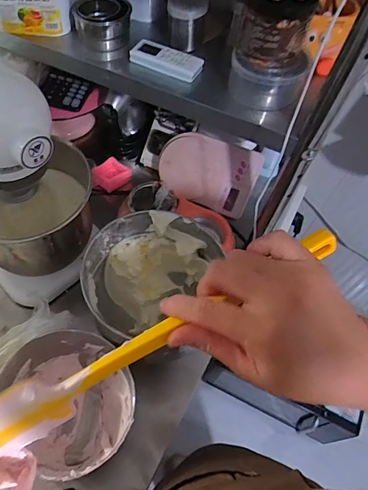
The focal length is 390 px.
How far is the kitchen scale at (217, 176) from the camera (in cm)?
84.0
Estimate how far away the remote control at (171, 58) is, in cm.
65.9
